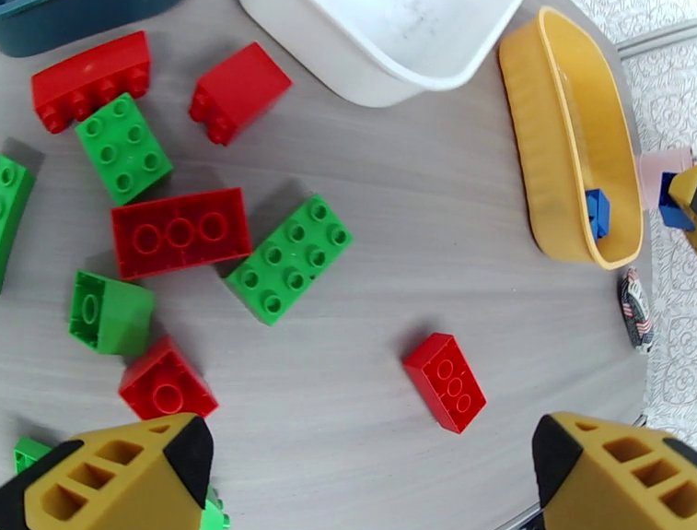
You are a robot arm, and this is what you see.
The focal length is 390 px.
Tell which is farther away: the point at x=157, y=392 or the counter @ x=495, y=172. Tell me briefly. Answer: That would be the counter @ x=495, y=172.
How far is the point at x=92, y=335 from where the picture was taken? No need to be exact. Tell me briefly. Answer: Roughly 14 centimetres.
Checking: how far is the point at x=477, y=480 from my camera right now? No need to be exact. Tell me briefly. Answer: It's 27 centimetres away.
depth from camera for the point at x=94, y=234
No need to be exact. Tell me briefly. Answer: 15 centimetres from the camera.
